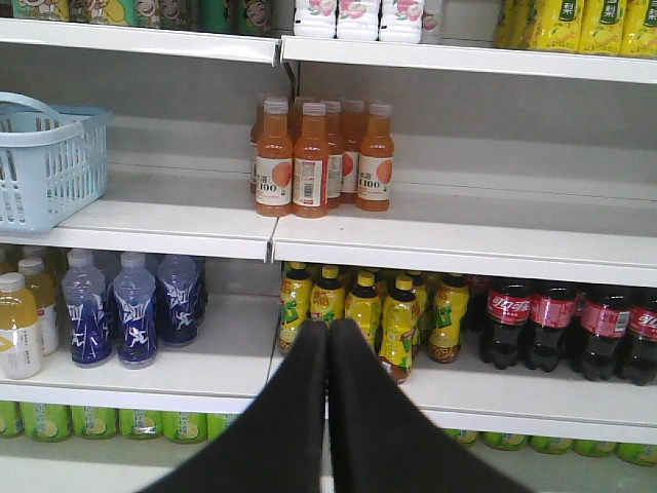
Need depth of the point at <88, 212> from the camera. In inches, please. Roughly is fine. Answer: The depth is 33 inches.
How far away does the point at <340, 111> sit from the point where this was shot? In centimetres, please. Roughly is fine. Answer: It's 92 centimetres away.
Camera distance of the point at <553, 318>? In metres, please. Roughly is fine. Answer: I'd estimate 0.97 metres.
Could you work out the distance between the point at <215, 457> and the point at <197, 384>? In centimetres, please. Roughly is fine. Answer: It's about 91 centimetres.
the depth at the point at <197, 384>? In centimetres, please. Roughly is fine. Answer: 92 centimetres.
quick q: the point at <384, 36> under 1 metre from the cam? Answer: yes
